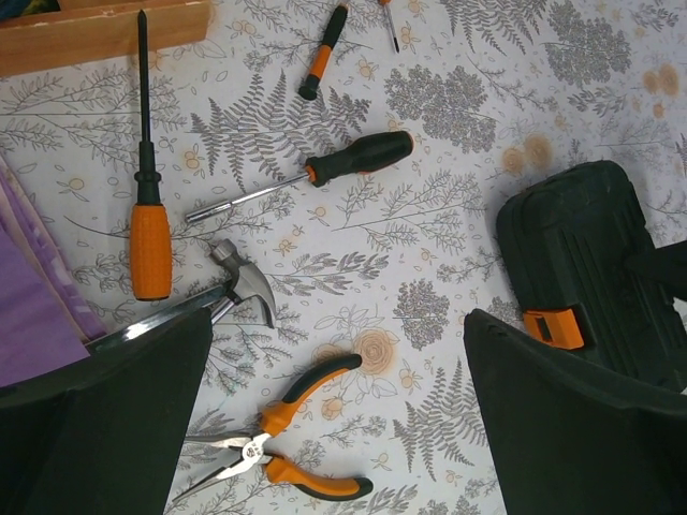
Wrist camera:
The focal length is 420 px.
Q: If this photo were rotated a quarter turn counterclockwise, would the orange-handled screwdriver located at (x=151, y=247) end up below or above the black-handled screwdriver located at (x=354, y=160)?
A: Below
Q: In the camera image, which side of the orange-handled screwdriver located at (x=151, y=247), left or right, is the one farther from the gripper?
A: Left
